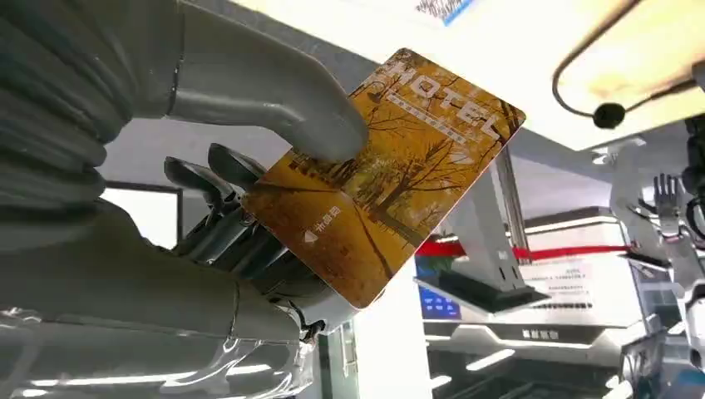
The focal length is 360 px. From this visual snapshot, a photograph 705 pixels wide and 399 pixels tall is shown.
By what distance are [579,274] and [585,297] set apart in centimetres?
42.4

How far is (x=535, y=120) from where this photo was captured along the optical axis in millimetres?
392

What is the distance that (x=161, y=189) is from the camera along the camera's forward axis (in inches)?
113.17

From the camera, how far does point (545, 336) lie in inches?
281.40

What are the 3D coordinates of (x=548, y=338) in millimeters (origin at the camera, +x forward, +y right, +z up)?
(7111, 3896, -2718)

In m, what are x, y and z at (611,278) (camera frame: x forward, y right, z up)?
(6.496, 4.718, -1.395)

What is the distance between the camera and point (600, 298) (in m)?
6.570

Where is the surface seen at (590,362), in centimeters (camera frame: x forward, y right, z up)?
(659.1, 440.5, -295.7)

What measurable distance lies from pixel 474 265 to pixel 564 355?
23.659 ft

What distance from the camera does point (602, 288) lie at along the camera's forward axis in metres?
6.569

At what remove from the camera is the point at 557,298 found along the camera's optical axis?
277.68 inches

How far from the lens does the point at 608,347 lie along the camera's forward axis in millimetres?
6428

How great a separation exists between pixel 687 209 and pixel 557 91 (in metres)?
1.780

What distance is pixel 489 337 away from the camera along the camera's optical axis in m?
7.961

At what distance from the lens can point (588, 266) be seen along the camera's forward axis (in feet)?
22.140
